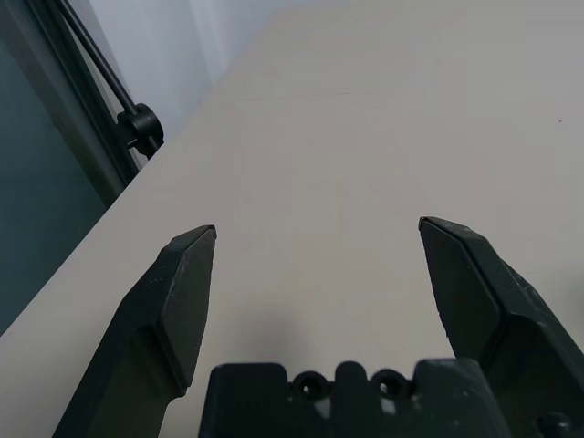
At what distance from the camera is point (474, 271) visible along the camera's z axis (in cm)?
8.7

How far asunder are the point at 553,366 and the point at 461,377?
0.068 feet

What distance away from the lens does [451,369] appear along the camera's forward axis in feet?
0.21

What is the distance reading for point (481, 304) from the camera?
84mm

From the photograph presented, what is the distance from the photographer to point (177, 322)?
0.09 metres

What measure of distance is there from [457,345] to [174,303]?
7.4 cm

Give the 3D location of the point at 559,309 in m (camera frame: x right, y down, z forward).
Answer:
(0.147, 0.049, 0.196)

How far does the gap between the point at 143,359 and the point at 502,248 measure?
0.23 metres

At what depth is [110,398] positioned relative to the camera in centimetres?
6.5

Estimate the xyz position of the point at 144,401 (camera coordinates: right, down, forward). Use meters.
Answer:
(-0.031, 0.038, 0.076)

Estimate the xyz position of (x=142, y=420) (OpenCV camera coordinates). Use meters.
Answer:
(-0.031, 0.042, 0.075)

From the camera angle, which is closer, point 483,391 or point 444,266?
point 483,391

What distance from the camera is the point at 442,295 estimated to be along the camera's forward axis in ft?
0.35

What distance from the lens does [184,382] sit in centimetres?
8.8

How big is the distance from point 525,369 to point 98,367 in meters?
0.09

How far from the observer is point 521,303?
7.6 cm

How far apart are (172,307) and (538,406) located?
0.258ft

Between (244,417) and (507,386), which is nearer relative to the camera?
(244,417)

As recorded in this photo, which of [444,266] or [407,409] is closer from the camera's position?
[407,409]

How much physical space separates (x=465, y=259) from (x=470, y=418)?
1.80 inches

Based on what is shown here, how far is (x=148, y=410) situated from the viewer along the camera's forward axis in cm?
7.8
